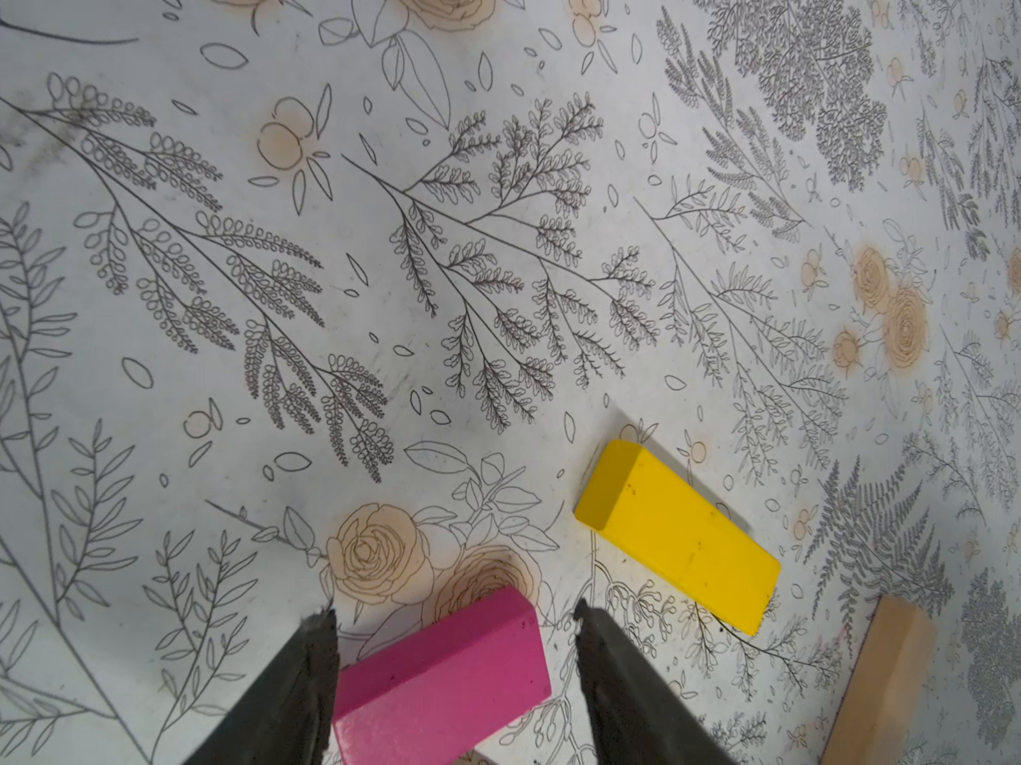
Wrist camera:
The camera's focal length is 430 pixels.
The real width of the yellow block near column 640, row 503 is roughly three centimetres.
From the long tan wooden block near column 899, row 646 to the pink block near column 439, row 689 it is twenty-five centimetres.
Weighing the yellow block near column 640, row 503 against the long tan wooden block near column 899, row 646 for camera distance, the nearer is the yellow block.
